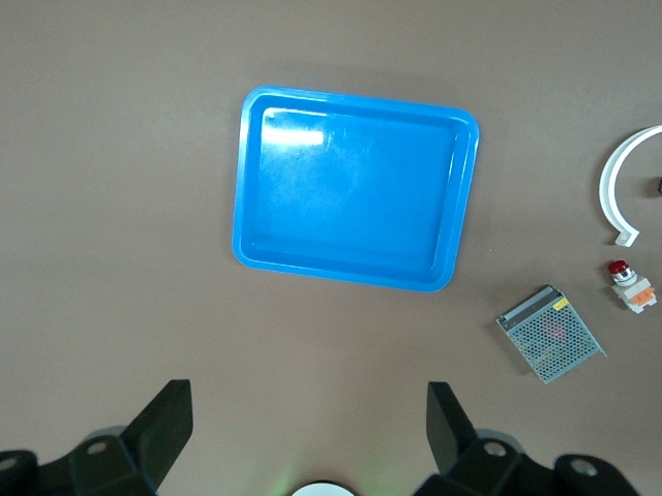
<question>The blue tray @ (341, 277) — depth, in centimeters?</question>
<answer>60.6 cm</answer>
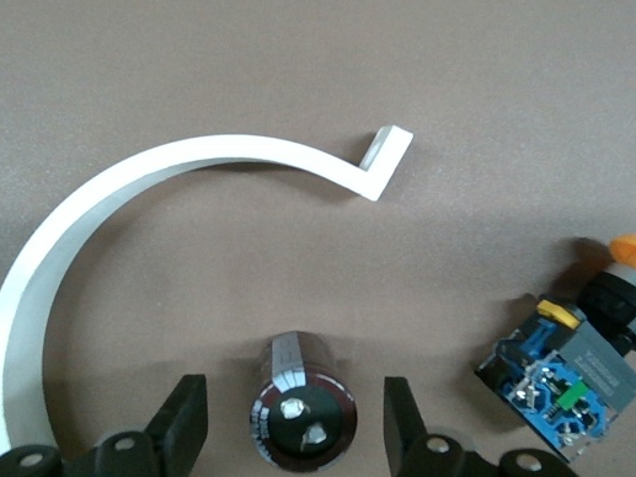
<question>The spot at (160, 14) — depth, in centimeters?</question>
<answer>16.9 cm</answer>
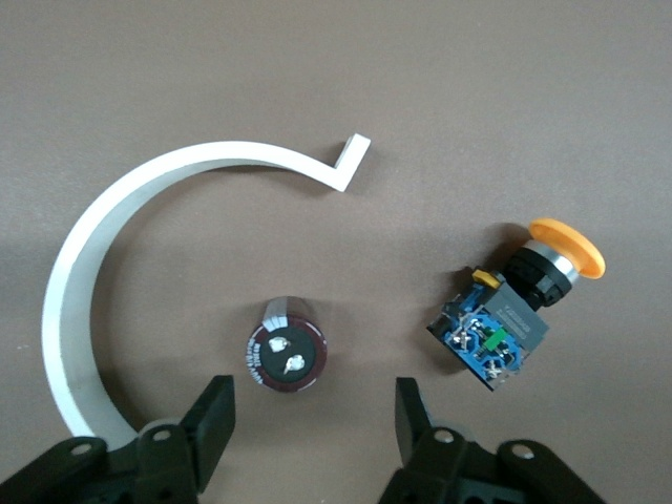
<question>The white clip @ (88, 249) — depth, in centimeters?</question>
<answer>16.6 cm</answer>
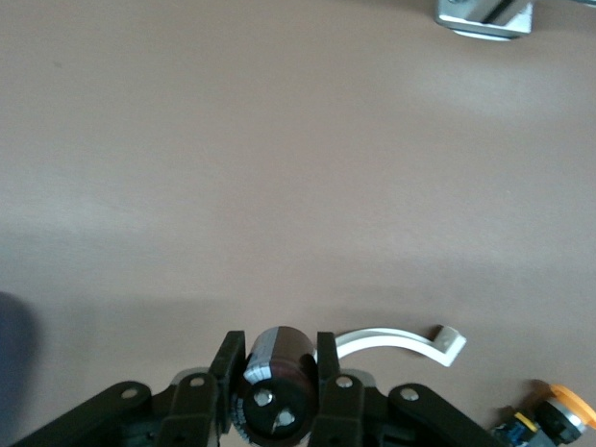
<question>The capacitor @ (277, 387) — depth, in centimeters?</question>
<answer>12.5 cm</answer>
